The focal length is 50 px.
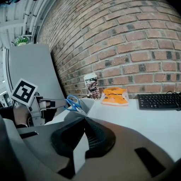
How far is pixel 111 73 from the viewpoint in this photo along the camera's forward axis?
1.033 feet

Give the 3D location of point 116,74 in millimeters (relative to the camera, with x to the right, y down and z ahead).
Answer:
(154, -98, 301)

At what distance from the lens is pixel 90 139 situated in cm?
7.9

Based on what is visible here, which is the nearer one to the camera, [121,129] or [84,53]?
[121,129]

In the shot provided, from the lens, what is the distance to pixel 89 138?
0.083 metres

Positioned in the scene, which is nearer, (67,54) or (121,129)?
(121,129)

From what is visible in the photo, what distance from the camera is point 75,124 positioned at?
75 millimetres

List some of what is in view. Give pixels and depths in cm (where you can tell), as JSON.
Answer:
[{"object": "scissors", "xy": [72, 103]}, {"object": "container", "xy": [86, 103], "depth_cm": 23.6}]

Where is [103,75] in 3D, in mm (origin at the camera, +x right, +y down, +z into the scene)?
(91, -96, 344)

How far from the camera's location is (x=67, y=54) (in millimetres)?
422

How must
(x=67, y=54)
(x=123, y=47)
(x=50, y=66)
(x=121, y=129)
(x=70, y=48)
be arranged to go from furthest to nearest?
(x=50, y=66)
(x=67, y=54)
(x=70, y=48)
(x=123, y=47)
(x=121, y=129)

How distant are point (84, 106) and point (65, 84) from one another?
50.2 centimetres

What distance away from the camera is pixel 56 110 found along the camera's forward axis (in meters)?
0.186

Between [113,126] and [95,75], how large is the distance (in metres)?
0.294

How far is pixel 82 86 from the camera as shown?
1.597ft

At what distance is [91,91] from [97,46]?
0.294 meters

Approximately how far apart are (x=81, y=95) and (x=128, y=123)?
462 mm

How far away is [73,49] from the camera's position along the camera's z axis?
37.4 centimetres
